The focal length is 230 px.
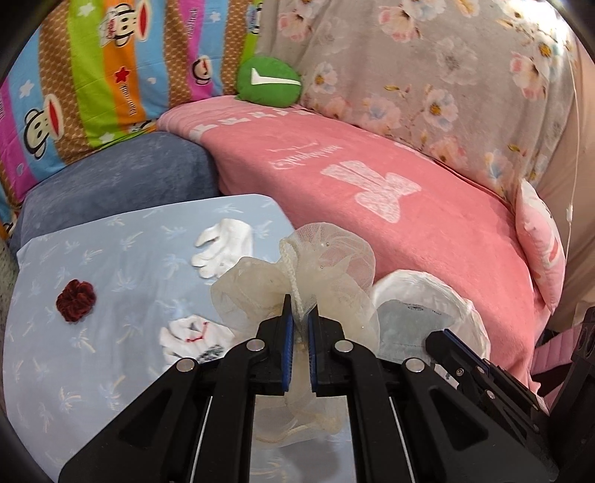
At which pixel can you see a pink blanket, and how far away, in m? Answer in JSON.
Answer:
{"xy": [409, 230], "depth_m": 0.426}

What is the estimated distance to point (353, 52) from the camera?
0.735 meters

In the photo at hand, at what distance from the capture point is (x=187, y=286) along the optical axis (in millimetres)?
296

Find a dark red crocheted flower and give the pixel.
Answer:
(76, 300)

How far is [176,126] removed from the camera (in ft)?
2.330

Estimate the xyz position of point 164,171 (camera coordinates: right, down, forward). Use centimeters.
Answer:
(-41.2, -21.2, 56.9)

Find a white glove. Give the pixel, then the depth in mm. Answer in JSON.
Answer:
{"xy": [223, 249], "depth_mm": 337}

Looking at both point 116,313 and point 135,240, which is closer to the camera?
point 116,313

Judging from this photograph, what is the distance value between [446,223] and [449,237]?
58mm

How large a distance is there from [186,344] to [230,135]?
600mm

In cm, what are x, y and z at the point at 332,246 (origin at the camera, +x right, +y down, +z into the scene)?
(1.9, 0.2, 14.7)

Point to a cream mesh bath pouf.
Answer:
(327,268)

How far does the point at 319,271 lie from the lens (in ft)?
0.424

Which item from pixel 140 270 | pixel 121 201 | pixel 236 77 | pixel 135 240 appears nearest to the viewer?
pixel 140 270

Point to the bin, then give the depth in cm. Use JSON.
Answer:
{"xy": [428, 282], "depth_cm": 37.5}

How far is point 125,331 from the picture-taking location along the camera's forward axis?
219mm

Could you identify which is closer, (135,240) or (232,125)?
(135,240)

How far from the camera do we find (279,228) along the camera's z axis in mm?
423

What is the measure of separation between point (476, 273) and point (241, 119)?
0.884m

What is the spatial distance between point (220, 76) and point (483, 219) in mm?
1245

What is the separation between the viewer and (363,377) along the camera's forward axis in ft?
0.197

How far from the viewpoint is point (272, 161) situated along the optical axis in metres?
0.528

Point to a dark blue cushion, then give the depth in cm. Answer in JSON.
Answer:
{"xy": [123, 175], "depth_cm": 49.4}
